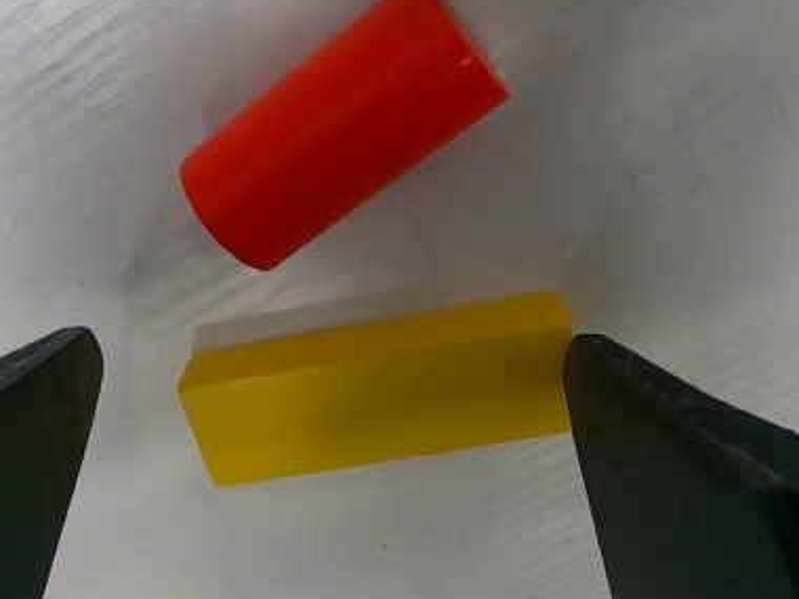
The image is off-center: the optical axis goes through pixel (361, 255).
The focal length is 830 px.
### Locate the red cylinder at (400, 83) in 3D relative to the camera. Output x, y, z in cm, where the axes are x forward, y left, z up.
(11.9, -0.6, 2.5)

